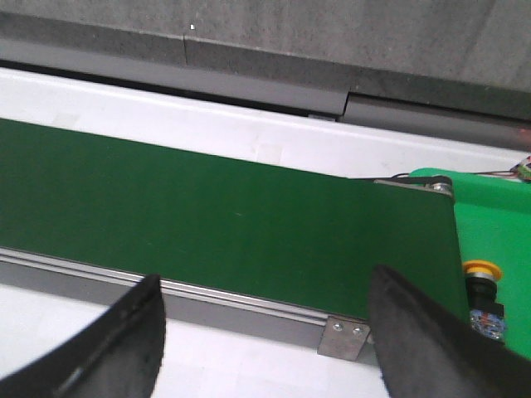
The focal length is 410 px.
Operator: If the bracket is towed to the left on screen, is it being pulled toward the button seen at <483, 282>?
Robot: No.
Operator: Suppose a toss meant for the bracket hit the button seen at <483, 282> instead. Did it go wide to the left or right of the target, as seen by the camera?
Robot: Right.
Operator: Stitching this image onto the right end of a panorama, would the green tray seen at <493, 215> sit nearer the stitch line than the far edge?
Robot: No.
